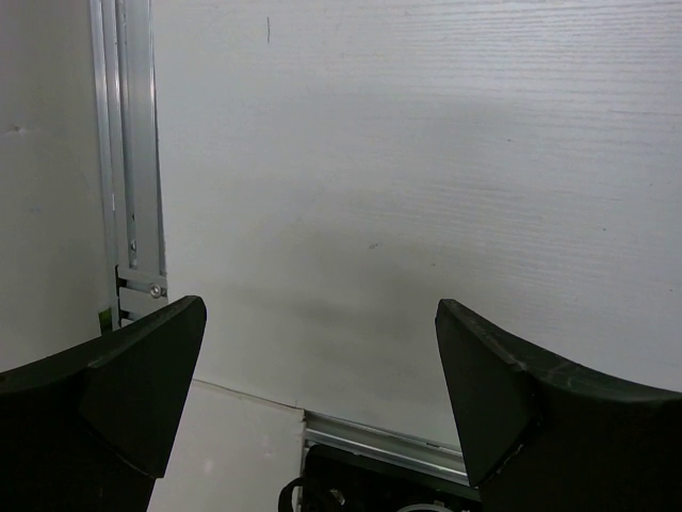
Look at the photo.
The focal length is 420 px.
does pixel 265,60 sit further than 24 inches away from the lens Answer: No.
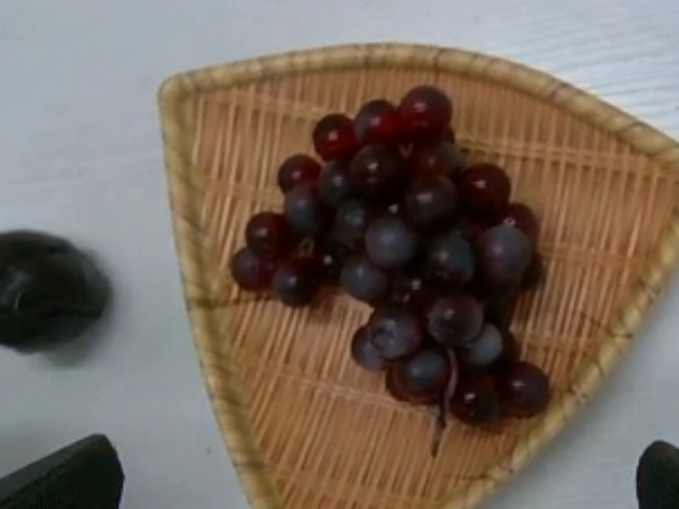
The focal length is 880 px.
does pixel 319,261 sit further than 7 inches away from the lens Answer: Yes.
